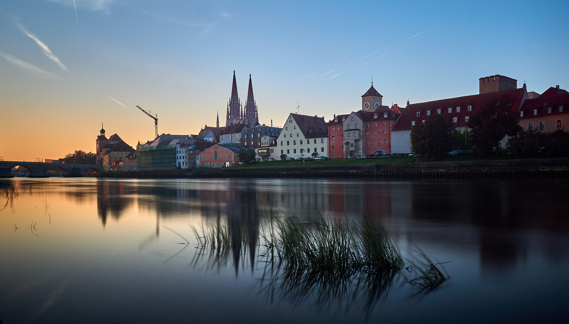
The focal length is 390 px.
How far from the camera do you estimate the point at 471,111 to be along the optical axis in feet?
220

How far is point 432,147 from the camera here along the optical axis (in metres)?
54.0

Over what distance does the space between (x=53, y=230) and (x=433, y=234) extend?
12486 mm

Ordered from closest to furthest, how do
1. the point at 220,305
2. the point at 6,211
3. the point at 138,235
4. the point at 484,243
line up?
the point at 220,305 < the point at 484,243 < the point at 138,235 < the point at 6,211

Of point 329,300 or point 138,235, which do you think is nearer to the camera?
point 329,300

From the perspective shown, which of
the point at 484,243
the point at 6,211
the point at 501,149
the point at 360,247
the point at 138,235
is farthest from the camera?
the point at 501,149

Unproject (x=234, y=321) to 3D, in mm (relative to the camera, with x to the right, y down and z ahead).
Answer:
(-673, 2136, 5184)

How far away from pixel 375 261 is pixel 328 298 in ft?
4.68

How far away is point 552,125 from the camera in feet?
185

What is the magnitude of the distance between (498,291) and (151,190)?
116ft

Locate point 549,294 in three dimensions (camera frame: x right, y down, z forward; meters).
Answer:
(4.02, 2.01, 5.86)

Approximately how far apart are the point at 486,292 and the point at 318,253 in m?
2.78

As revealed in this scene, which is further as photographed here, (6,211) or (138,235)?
(6,211)

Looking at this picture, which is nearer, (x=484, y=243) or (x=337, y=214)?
(x=484, y=243)

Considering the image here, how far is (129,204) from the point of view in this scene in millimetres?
22594

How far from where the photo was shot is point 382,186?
36.9m

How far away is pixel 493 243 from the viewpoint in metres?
9.70

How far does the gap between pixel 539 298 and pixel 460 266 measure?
175 centimetres

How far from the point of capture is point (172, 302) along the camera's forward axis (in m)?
5.87

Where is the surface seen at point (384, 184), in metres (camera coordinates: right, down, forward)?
(10.35, 2.33, 40.28)

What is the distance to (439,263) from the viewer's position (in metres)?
7.62

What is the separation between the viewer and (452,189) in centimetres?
2998

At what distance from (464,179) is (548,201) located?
25.5 meters
